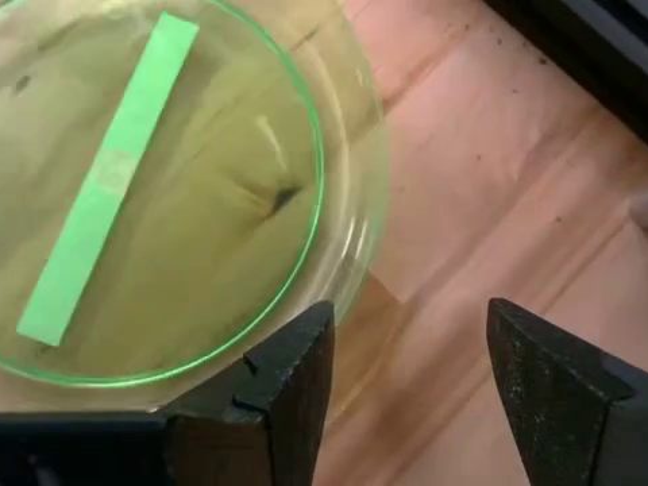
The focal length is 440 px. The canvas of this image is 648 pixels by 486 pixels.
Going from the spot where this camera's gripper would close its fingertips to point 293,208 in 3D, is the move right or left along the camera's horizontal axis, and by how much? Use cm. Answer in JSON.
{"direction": "left", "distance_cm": 3.1}

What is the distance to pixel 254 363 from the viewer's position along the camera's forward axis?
7.2 centimetres

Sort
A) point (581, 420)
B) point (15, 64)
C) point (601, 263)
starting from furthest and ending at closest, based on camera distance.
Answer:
1. point (15, 64)
2. point (601, 263)
3. point (581, 420)

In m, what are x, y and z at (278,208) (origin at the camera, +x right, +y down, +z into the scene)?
(-0.013, -0.010, 0.135)

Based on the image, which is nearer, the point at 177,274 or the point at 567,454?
the point at 567,454

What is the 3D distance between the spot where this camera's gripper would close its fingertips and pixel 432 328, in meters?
0.022

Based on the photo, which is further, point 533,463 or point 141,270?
point 141,270

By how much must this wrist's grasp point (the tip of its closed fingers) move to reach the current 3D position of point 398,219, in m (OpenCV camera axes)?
(0.001, -0.026, 0.024)

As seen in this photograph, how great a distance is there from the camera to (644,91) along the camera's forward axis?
11.8 centimetres

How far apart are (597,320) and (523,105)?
6.9cm

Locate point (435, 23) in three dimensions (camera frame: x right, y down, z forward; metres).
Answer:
(0.036, -0.071, 0.138)

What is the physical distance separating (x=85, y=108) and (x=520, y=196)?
0.138 m

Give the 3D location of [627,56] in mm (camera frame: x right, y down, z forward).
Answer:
(86, -53, 115)

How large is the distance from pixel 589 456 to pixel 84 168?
149 mm

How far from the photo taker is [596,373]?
0.064m

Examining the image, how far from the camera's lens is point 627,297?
0.399 feet

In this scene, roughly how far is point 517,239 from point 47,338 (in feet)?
0.464

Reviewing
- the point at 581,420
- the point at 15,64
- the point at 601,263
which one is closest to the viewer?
the point at 581,420

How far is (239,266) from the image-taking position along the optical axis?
0.439ft

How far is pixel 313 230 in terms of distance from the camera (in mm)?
133

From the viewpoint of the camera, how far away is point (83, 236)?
139 mm

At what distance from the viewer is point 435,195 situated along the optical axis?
13.1cm

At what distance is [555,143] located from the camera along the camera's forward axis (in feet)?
0.425

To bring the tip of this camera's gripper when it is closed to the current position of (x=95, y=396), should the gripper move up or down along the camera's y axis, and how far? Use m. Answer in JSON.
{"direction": "down", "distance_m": 0.025}

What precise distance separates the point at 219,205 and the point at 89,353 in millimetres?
56

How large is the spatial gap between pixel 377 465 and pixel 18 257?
0.122 metres

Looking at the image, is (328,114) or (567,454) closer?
(567,454)
